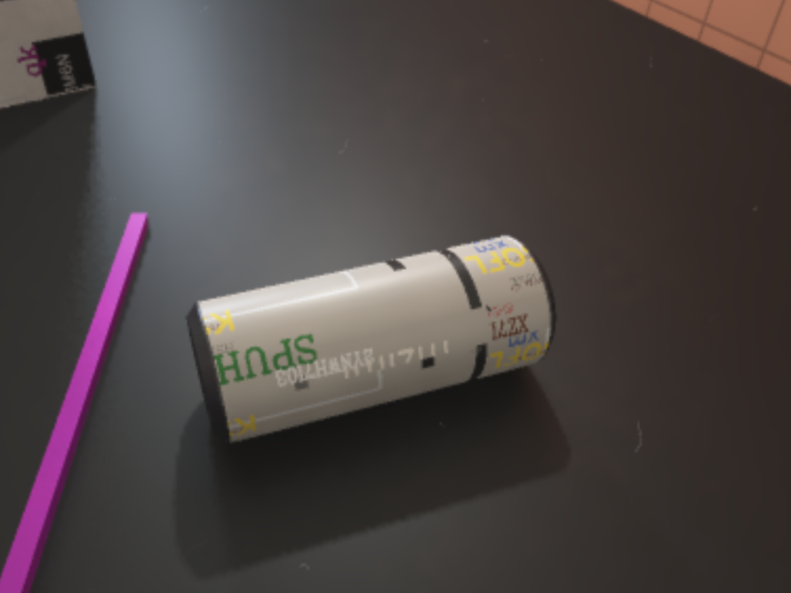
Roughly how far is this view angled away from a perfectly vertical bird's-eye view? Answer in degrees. 49
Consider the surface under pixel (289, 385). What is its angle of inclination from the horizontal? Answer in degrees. 67
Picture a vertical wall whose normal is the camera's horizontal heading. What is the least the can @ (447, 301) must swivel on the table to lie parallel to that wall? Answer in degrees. 21
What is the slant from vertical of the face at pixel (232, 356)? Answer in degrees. 55
